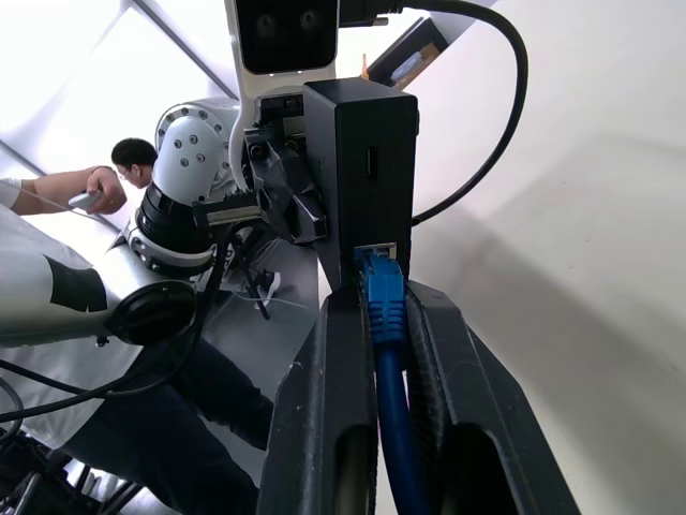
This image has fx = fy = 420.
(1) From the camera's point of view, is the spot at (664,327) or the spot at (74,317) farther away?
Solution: The spot at (74,317)
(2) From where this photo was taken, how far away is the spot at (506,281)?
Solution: Around 9.2 in
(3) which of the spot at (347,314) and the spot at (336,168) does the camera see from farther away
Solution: The spot at (336,168)
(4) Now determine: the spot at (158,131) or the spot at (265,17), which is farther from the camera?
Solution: The spot at (158,131)
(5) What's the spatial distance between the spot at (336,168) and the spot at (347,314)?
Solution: Around 1.5 in
